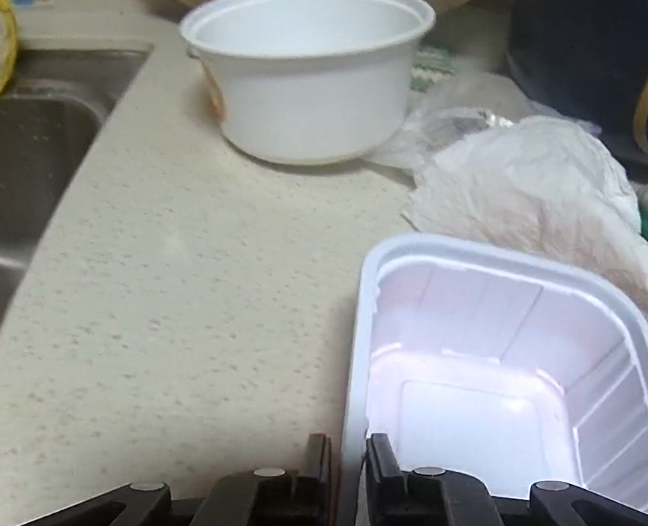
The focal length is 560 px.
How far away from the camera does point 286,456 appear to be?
0.20m

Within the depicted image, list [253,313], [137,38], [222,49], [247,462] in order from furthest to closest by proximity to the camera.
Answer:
[137,38], [222,49], [253,313], [247,462]

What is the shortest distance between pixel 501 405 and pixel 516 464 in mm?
28

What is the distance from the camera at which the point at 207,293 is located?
250mm

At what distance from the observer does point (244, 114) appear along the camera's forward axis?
306 mm

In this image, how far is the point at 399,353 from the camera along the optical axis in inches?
9.07

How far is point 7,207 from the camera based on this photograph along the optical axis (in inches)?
19.21

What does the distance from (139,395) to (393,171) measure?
8.64 inches

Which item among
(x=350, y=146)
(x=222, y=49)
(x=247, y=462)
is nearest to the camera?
(x=247, y=462)

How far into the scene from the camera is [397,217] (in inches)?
12.45

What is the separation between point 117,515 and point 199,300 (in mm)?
167

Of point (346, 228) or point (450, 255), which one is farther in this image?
point (346, 228)

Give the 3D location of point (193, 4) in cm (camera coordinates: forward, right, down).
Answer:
(47.0, -12.0, -24.1)

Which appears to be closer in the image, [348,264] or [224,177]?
[348,264]

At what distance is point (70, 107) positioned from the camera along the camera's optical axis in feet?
1.41

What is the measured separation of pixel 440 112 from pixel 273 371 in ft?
0.63

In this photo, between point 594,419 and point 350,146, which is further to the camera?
point 350,146

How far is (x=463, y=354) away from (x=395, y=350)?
0.03 metres

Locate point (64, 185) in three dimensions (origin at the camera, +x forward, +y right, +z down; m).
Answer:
(0.475, -0.238, -0.075)

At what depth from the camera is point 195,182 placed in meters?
0.31

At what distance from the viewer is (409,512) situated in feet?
0.33

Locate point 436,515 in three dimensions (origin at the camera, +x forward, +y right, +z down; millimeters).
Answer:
(96, 21, 47)

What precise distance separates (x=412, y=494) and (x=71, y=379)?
15.4 centimetres
